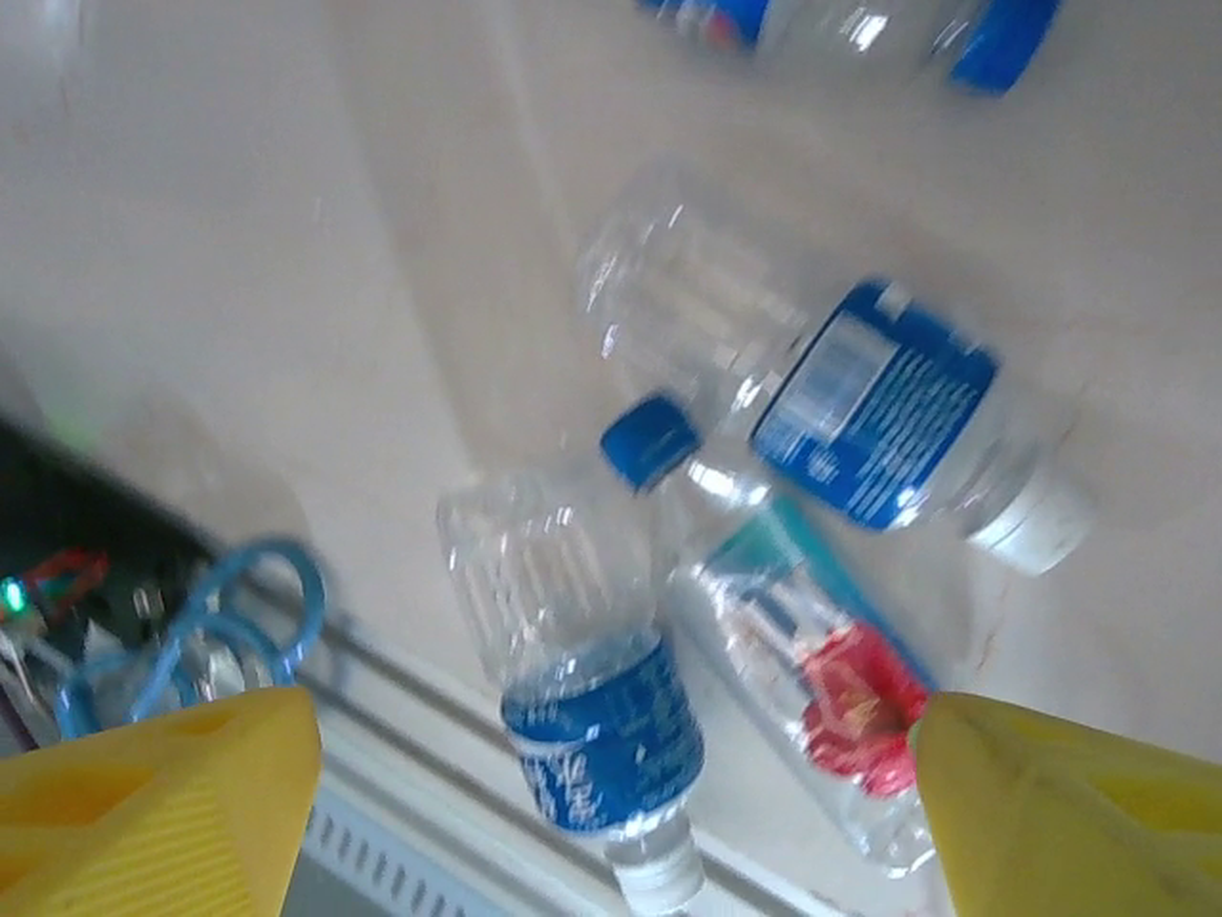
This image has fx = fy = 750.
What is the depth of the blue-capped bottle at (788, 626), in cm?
23.8
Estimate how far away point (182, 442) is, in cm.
36.1
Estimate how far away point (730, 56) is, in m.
0.26
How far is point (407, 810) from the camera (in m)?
0.34
